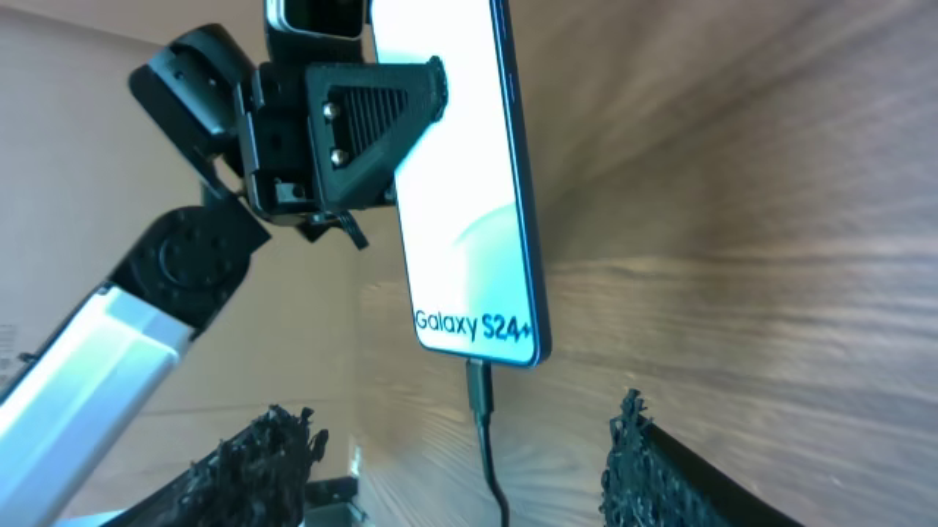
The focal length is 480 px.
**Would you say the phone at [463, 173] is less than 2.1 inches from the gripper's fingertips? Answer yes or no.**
No

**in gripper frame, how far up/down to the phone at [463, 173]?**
Up by 1.1 inches

